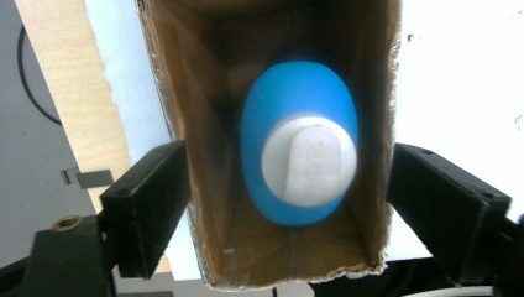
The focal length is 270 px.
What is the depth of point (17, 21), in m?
0.898
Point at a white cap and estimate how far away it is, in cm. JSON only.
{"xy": [310, 151], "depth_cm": 8.3}
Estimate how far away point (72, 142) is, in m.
0.318
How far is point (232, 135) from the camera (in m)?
0.244
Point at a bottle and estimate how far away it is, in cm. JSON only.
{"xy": [299, 125], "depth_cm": 8.3}
